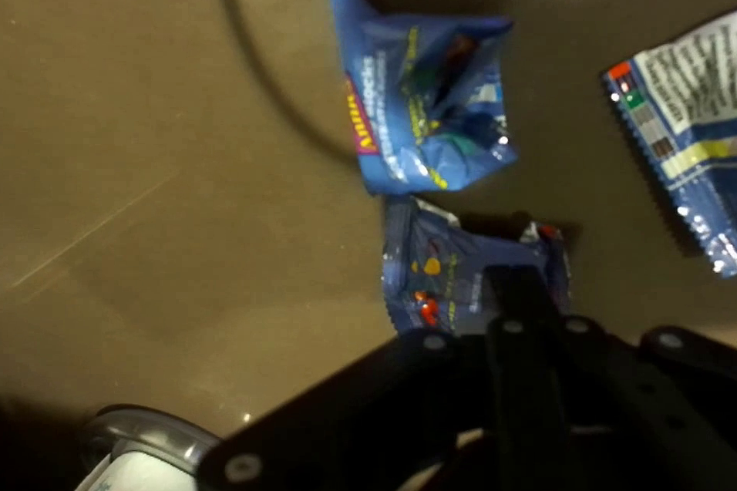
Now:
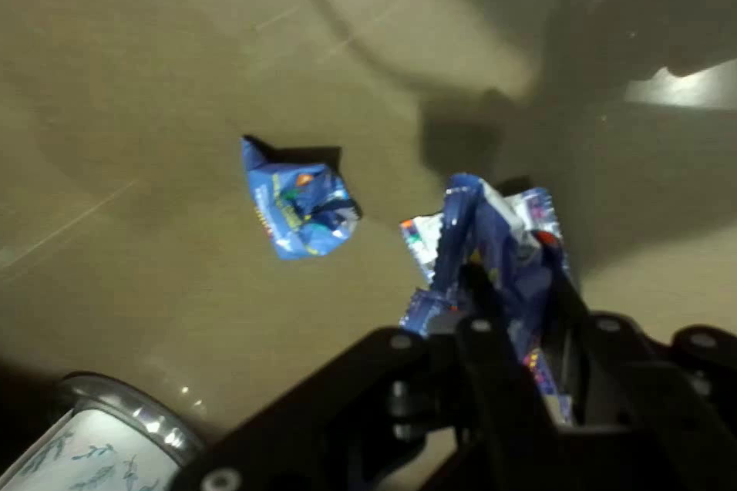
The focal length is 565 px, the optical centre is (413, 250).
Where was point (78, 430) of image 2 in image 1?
[116, 481]
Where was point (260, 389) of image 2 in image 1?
hidden
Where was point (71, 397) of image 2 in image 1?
[106, 438]
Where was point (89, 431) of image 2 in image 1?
[130, 481]
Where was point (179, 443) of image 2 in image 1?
hidden
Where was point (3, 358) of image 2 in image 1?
[25, 396]
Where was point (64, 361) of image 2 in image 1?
[94, 393]
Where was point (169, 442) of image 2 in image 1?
hidden
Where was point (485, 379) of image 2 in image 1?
on the gripper
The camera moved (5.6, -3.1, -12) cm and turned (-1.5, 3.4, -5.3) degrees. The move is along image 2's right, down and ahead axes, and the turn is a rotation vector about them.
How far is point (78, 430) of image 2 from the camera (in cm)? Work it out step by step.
Same point in image 1: (116, 481)
Lens distortion: small
Without the rotation = (116, 481) rotated by (1.5, -3.4, 5.3) degrees = (55, 441)
Shift in x = 55 - 78 = -23 px
Pixels from centre = 55 - 413 = -358 px
Depth = (focal length * move right - pixels from centre * move ahead) / shift = (565 * 5.6 - (-358) * (-12)) / (-23) = (3164 - 4296) / (-23) = -1132 / (-23) = 49.2 cm
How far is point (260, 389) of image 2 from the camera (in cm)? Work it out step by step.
Same point in image 1: hidden, so can't triangulate
Depth by eye ≈ 42.7 cm
